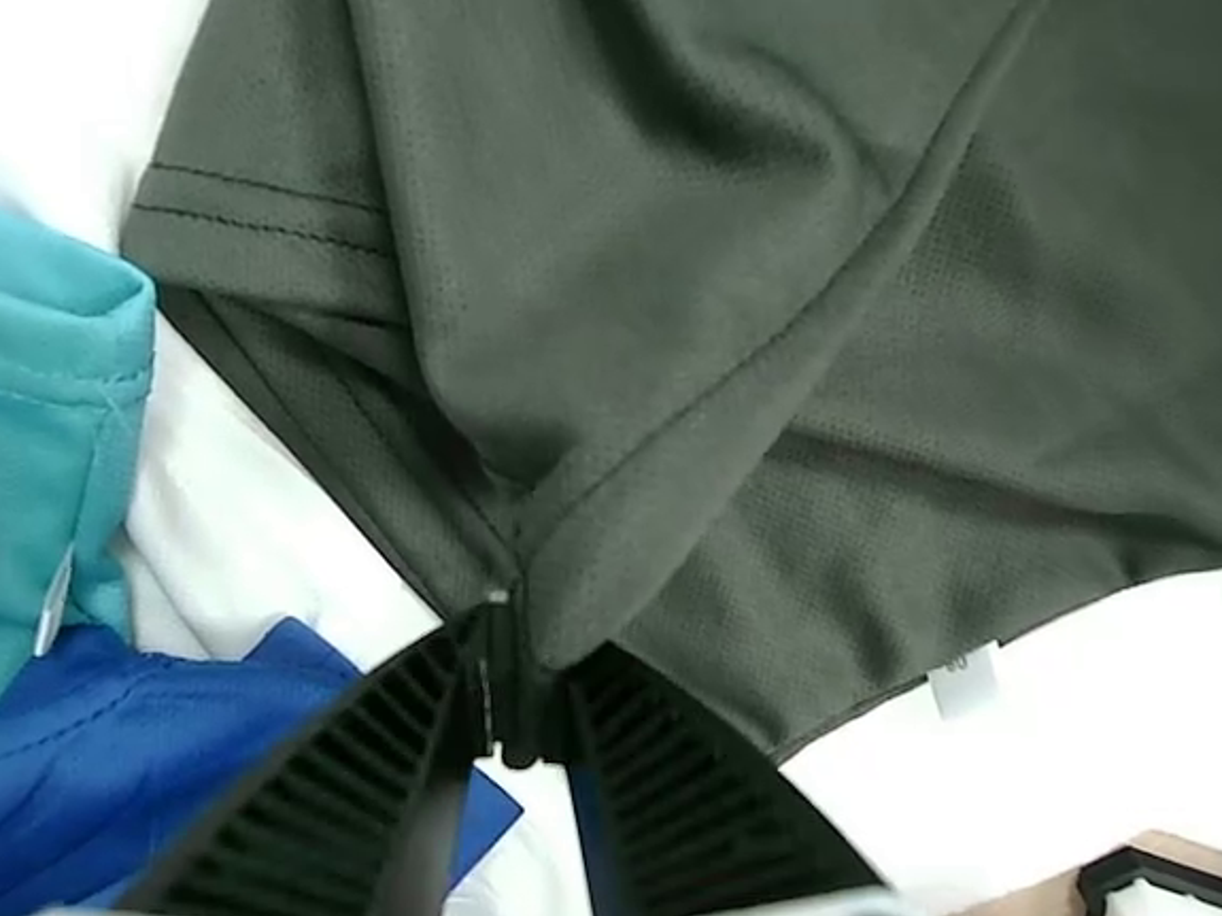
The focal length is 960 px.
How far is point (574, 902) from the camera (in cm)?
22.8
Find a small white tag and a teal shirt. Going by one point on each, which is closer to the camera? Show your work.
Small white tag: pixel (968, 681), depth: about 21.1 cm
Teal shirt: pixel (1, 479), depth: about 16.3 cm
Compare the depths: 16.3 < 21.1
Closer: teal shirt
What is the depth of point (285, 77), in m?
0.15
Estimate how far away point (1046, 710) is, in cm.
21.7
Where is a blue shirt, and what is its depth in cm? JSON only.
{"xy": [105, 776], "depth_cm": 16.9}
